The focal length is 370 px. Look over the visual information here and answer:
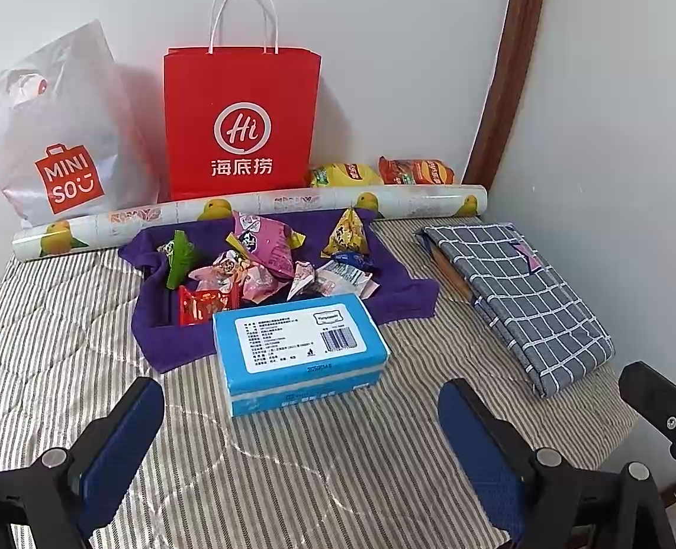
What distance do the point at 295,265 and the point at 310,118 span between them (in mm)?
231

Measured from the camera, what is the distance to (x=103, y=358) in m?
0.329

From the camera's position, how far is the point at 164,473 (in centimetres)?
25.5

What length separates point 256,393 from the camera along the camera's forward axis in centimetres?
30.1

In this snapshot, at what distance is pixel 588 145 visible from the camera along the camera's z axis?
561 millimetres

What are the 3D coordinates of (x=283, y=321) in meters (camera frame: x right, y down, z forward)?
(-0.052, 0.045, 0.345)

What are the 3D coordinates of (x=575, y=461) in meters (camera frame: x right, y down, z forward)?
(0.291, 0.218, 0.325)

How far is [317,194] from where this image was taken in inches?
22.25

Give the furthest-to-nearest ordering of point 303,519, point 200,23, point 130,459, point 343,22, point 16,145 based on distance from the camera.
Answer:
point 343,22, point 200,23, point 16,145, point 303,519, point 130,459

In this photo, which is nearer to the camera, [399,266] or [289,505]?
[289,505]

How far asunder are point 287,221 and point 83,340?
33.7cm

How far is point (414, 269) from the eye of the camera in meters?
0.557

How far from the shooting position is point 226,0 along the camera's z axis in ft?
1.422

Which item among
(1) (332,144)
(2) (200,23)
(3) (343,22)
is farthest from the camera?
(1) (332,144)

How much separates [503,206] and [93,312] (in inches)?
33.82

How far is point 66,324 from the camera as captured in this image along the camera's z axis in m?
0.349

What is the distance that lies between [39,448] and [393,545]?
13.28 inches

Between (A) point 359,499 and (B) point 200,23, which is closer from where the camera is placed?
(A) point 359,499

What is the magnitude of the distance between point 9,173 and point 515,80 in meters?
0.975

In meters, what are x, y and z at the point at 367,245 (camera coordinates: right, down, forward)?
(0.044, -0.043, 0.544)

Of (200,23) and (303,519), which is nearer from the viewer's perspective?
(303,519)

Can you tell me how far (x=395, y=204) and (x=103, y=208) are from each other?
476 mm

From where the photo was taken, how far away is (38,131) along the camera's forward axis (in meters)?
0.327
